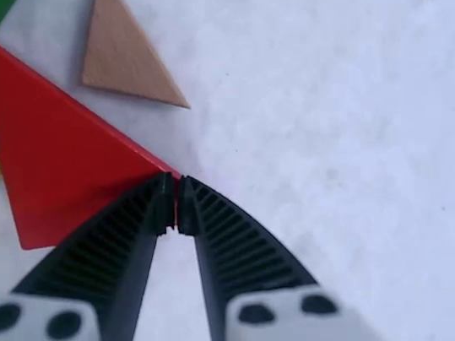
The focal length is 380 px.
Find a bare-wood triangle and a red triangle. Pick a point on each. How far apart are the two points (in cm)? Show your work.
Bare-wood triangle: at (121, 62), depth ≈ 11.6 cm
Red triangle: at (65, 163), depth ≈ 11.8 cm
Difference in the image plane ≈ 3.6 cm
Depth difference = 11.8 - 11.6 = 0.2 cm
Straight-line distance = √(difference in the image plane² + depth difference²) = √(3.6² + 0.2²) = 3.6 cm
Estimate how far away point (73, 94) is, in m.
0.123
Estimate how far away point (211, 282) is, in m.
0.087
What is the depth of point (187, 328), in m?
0.143
